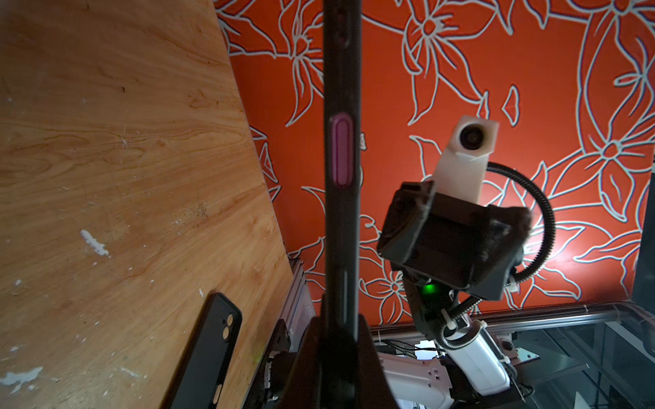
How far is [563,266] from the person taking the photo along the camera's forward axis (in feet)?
2.14

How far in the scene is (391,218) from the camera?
20.6cm

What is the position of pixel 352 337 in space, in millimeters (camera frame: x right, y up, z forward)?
(6, -41, 71)

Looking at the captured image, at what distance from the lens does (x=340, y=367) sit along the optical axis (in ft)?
0.23

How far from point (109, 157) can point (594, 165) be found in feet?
3.08

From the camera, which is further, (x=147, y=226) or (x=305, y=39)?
(x=305, y=39)

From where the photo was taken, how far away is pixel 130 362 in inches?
8.50

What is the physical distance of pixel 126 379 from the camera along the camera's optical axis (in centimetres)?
21.0

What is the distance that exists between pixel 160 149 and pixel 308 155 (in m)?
0.38

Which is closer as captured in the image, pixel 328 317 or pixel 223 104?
pixel 328 317

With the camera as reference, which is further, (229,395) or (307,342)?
(229,395)

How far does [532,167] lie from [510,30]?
30.7 centimetres

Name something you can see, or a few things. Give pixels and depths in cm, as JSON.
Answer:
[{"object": "purple side button", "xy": [342, 152], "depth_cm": 6.1}]

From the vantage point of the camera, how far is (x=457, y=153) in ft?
0.68

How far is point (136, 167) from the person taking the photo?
25.5 cm

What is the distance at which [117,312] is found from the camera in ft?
0.70

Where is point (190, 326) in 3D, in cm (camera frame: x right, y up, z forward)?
(-17.8, -15.2, 28.8)

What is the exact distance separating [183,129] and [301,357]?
14.33 inches
